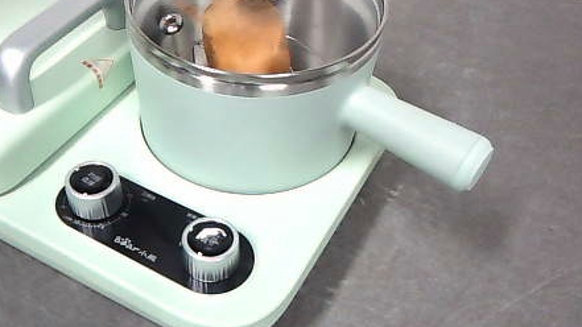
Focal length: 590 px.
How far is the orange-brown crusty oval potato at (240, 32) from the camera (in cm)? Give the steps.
Real span: about 5.0 cm
Endpoints: (203, 32), (284, 32)
Apparent span = 284 - 203 = 81 px
Distance = focal length * real span / apparent span = 590 * 5.0 / 81 = 36.4 cm
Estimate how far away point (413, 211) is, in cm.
44.4
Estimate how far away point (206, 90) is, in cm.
32.5
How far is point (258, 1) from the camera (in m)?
0.346
